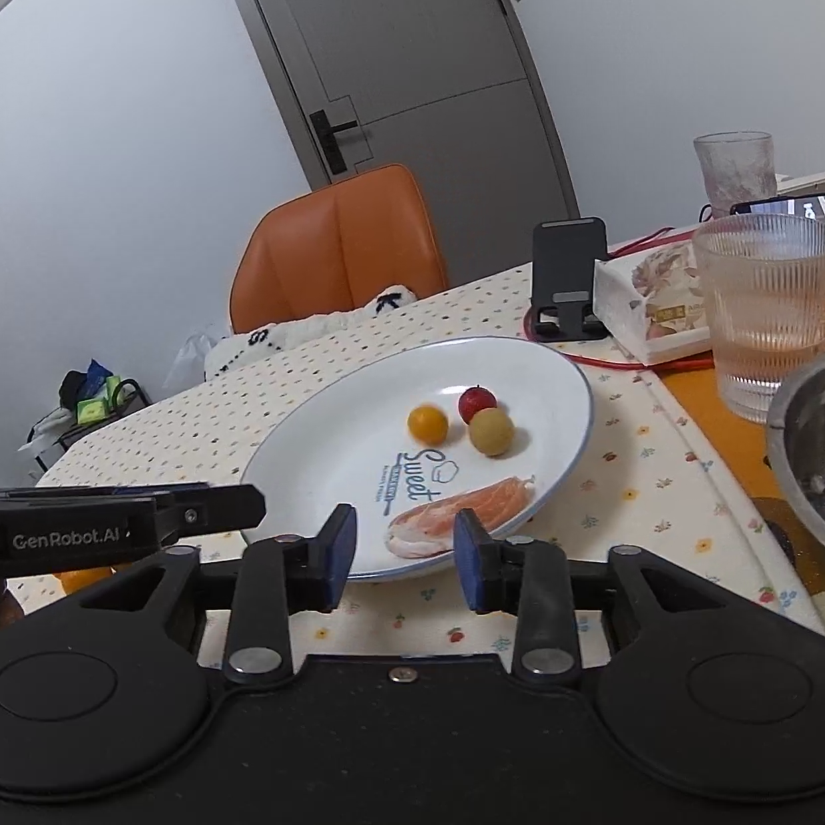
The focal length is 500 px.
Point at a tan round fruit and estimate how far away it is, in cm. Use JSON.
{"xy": [490, 428], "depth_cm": 27.0}
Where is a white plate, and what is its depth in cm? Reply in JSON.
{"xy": [338, 446], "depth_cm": 33.4}
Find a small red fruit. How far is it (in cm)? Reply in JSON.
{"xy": [475, 398], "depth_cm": 30.2}
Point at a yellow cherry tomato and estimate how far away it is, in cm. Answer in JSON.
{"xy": [427, 422], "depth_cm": 30.1}
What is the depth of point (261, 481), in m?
0.292
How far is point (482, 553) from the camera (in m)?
0.100
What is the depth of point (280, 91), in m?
1.427
